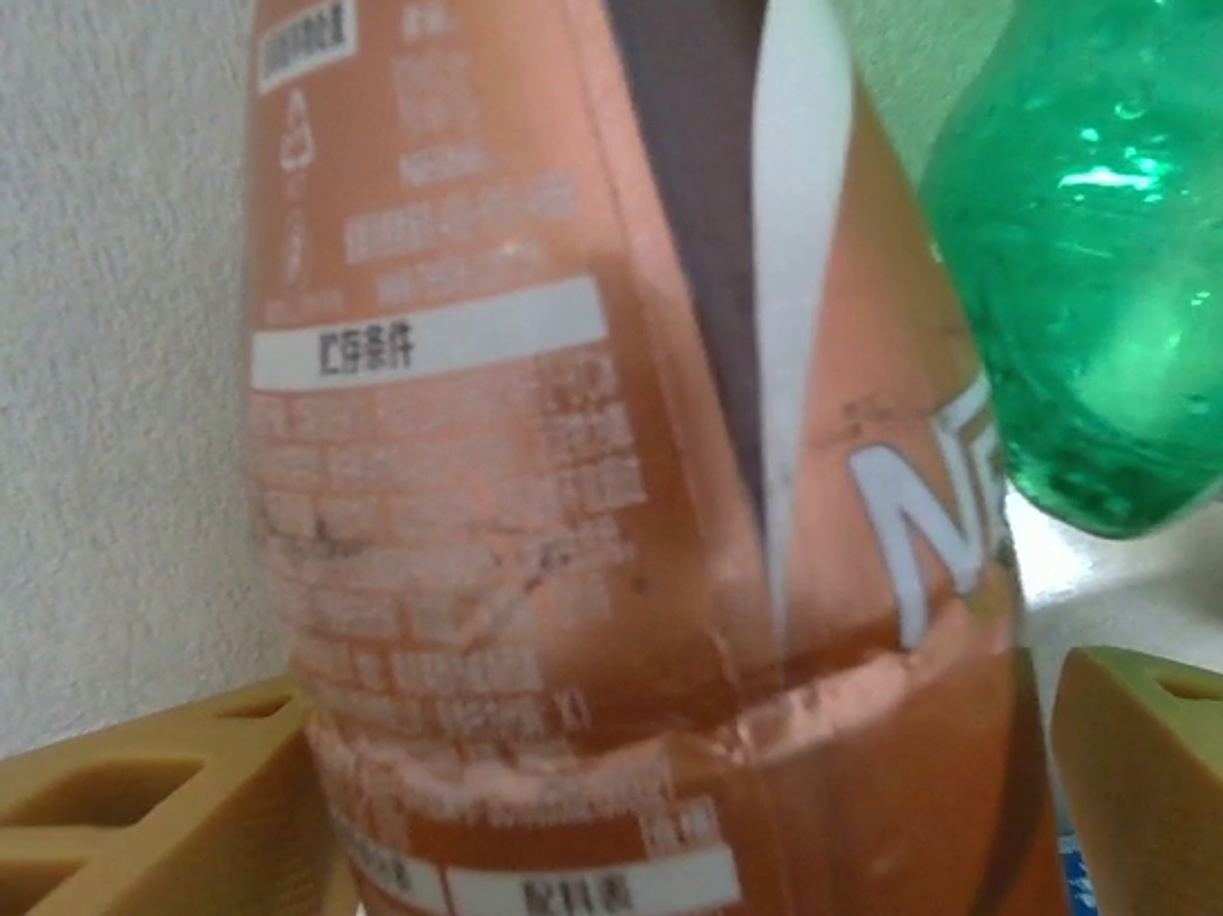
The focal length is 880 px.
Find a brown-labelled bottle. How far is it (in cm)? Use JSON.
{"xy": [583, 446], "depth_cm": 4.6}
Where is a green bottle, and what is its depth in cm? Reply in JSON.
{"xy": [1188, 222], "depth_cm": 6.5}
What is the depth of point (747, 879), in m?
0.047
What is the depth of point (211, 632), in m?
0.097
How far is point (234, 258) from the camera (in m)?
0.088
